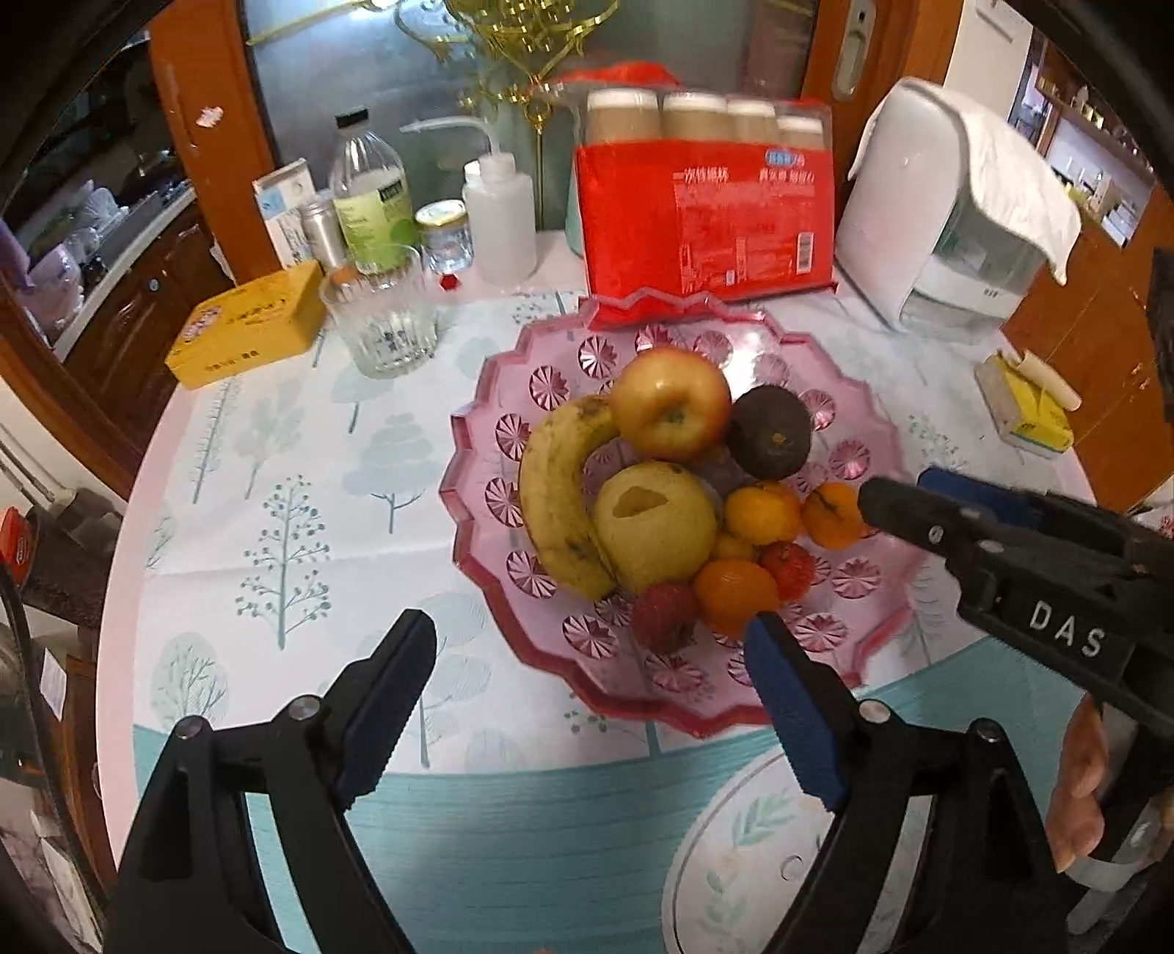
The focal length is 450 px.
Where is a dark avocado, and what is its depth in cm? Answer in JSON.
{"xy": [768, 439], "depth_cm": 22.6}
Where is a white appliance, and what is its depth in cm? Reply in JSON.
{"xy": [927, 260], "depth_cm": 30.0}
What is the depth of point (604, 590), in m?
0.211
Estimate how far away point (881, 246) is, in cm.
35.3
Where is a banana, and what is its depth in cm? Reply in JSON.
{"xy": [560, 528], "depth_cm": 21.6}
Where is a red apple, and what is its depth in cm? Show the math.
Position in the image: (670, 398)
Edge pixels: (612, 389), (728, 420)
Size in the image = √((728 - 612)² + (420 - 389)²) = 120 px
Actual size ≈ 6.3 cm
Distance = focal length · actual size / size in the image = 450 · 6.3 / 120 = 23.6 cm
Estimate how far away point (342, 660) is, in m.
0.235
